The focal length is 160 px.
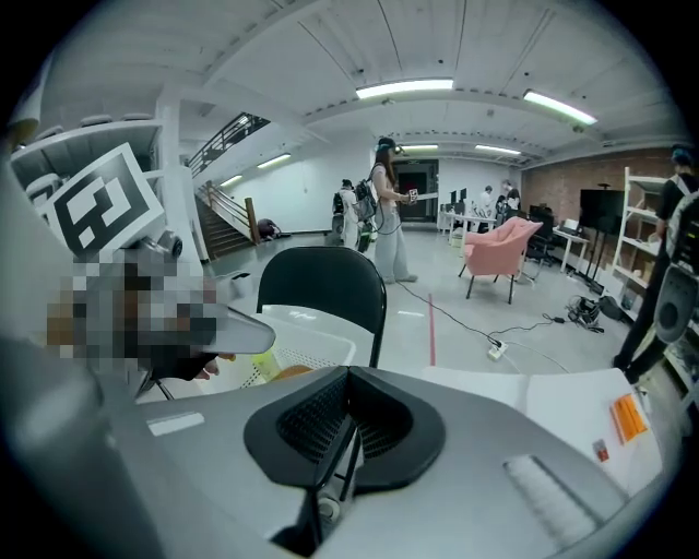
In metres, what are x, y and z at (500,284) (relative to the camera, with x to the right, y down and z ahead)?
(1.935, -0.011, 1.683)

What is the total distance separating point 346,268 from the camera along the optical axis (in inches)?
16.38

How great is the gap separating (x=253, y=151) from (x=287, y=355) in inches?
208.81

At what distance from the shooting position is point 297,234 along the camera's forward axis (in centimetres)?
478.7

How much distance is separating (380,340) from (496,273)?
5.596 feet

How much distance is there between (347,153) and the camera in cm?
342.4

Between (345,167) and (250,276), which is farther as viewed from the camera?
(345,167)

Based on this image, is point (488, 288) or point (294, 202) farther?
point (294, 202)

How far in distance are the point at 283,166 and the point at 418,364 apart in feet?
18.430

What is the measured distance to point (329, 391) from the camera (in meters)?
0.080

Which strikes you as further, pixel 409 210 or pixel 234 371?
pixel 409 210

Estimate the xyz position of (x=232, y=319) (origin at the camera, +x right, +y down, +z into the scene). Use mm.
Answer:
(-86, 25, 105)

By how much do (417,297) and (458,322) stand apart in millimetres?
497

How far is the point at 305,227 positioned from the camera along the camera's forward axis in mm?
4675

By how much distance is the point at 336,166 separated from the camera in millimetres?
3650

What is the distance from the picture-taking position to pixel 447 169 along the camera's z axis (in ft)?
13.708

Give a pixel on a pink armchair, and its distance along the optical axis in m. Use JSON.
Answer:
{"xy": [497, 246], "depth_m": 1.189}

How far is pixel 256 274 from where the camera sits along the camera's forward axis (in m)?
2.311

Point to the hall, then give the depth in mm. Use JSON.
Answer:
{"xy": [388, 207], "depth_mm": 1639}
